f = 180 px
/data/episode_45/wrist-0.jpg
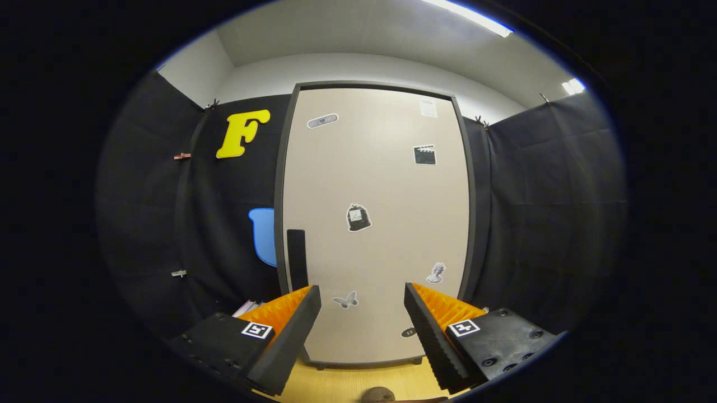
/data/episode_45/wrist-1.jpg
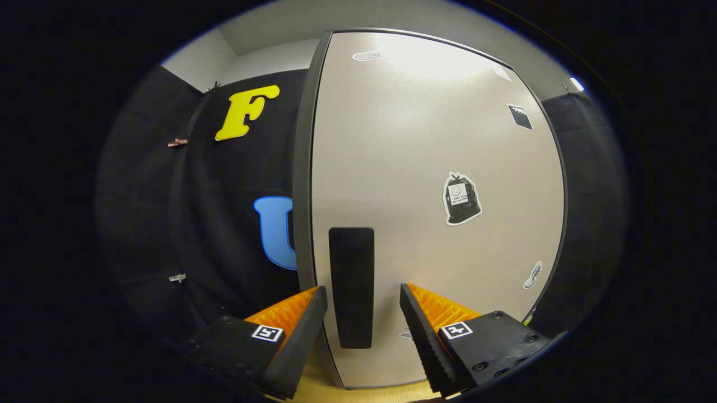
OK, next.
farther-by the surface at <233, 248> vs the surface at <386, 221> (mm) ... 395
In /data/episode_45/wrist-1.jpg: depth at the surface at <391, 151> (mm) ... 150
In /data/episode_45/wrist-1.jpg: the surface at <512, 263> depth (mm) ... 157
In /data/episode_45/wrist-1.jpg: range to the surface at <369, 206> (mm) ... 151
